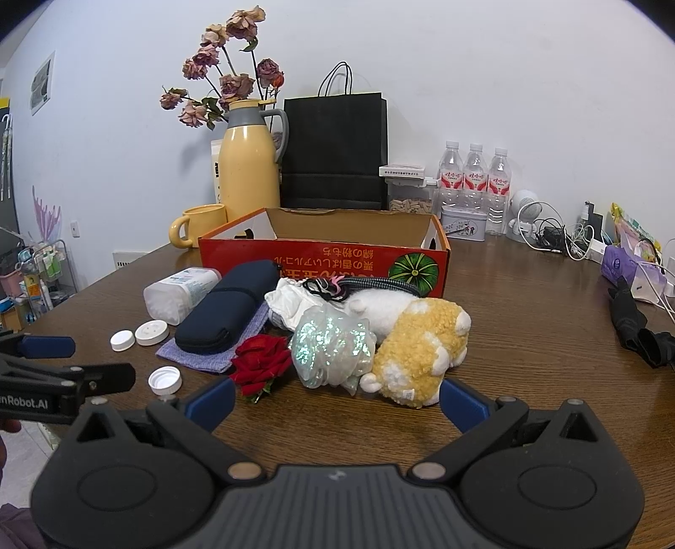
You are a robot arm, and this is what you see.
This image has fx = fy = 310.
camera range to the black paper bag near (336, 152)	68.4 cm
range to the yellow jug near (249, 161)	60.2 cm
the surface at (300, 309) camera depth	28.4 cm
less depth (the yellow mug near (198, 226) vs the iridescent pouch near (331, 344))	the iridescent pouch
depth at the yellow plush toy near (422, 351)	20.9 cm
